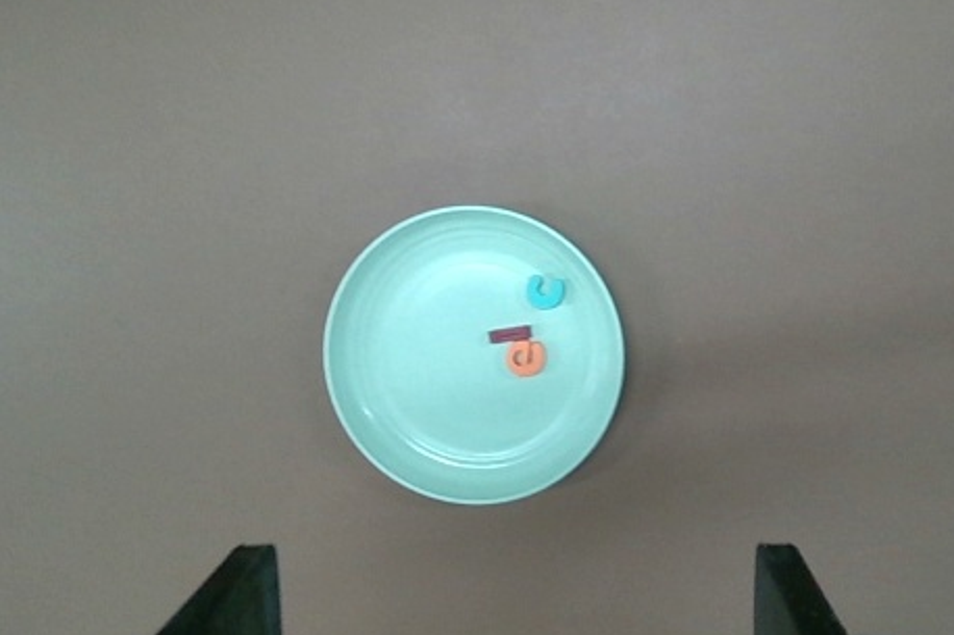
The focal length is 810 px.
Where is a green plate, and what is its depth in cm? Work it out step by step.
Location: (473, 423)
Endpoints: (325, 354), (623, 354)
Size in the image = 623 - 325 = 298 px
True size ≈ 19.7 cm
Distance from the camera = focal length * true size / size in the image = 810 * 19.7 / 298 = 53.5 cm
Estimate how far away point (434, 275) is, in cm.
54.3
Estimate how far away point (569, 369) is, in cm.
54.2
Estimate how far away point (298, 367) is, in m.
0.560
